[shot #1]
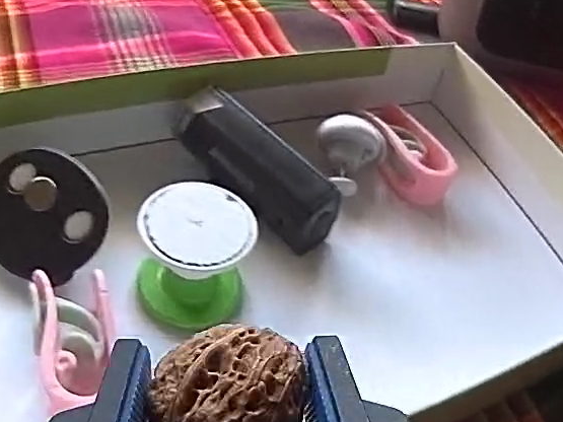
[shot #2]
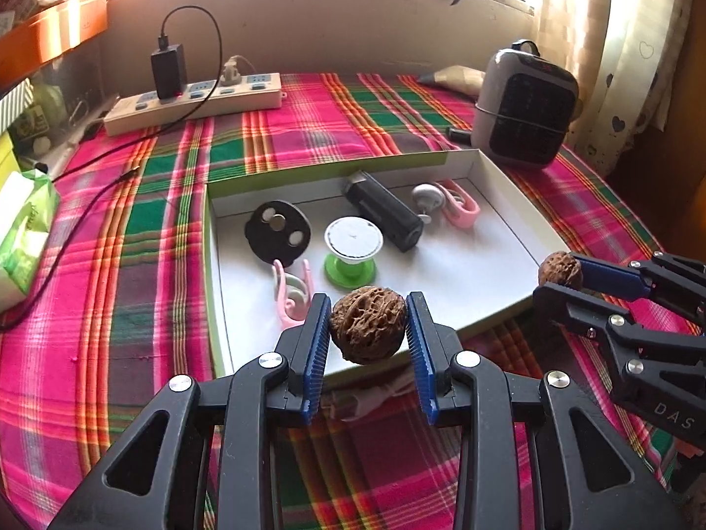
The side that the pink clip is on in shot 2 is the right.
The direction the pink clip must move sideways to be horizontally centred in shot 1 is left.
